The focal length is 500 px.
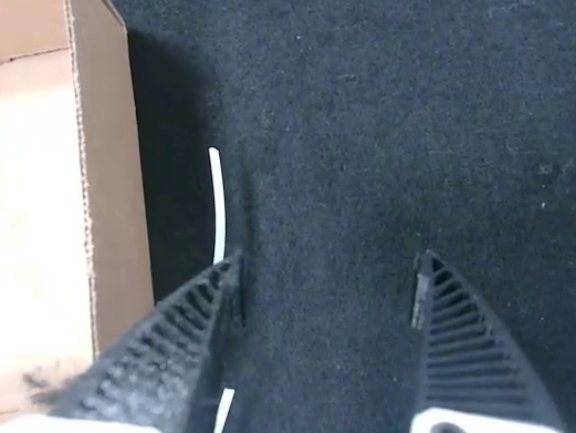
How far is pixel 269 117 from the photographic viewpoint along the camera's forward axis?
0.618ft

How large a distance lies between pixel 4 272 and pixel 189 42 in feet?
0.367

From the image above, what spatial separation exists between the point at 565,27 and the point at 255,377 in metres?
0.167

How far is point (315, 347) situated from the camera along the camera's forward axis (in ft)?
0.566

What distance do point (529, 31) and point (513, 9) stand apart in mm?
10

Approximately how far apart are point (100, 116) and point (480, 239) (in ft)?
0.428

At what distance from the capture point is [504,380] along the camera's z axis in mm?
92

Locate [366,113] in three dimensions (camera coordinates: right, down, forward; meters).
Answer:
(0.029, -0.038, 0.184)

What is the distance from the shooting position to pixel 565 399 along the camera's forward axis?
161 millimetres

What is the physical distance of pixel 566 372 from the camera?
16.2cm

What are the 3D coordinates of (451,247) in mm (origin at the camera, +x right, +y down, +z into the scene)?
(56, 11, 172)

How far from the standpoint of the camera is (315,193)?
18.1 centimetres

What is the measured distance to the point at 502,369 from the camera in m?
0.096

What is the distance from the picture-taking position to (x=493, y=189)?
0.571 ft

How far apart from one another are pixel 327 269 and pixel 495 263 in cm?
5.7

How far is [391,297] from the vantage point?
17.2cm

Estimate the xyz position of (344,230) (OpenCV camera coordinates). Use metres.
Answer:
(0.020, 0.005, 0.178)

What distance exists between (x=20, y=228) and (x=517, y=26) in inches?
7.86
